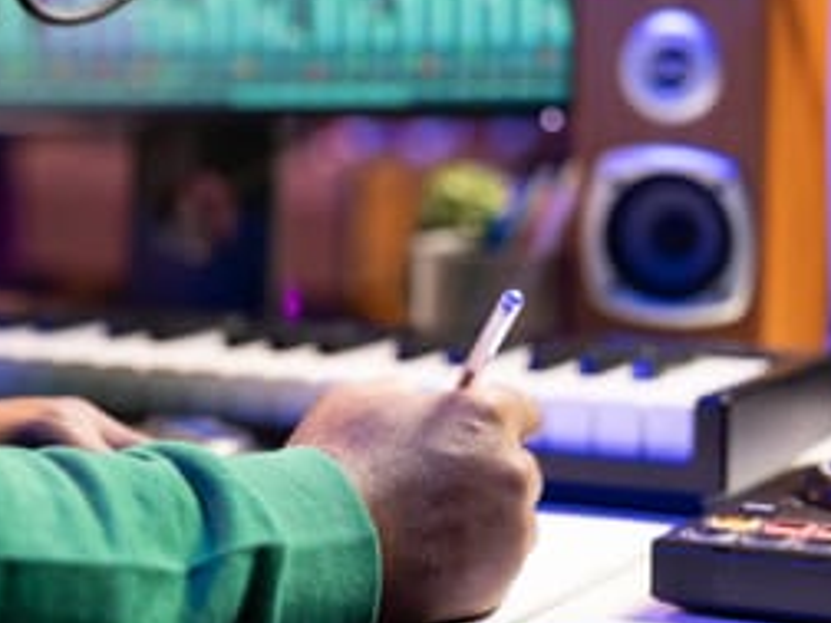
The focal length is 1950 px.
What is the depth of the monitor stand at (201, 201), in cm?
158.2
